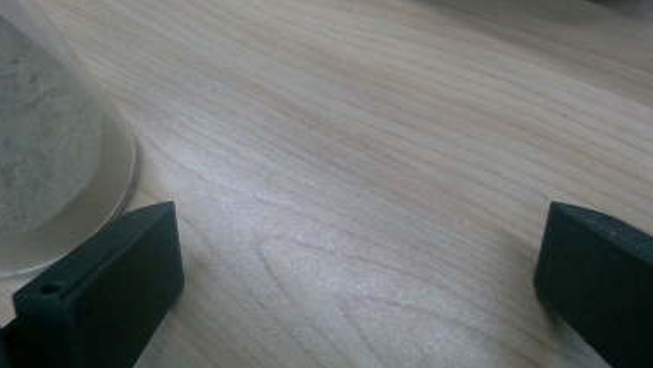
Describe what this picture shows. A clear container of pale grey material stands on a light wood-grain surface at the left, with two dark gripper fingers at the lower edges.
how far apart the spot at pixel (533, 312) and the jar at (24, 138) 110 mm
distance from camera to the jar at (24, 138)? 68 mm
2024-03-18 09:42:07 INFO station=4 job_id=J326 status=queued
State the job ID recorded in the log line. The job ID in the log line is J326.
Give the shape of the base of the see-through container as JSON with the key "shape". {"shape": "round"}
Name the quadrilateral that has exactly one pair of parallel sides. A trapezoid (trapezium in British English)
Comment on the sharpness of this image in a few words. Somewhat soft and grainy
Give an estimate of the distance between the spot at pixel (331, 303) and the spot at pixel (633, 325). 55 mm
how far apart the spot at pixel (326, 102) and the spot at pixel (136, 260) 71 mm
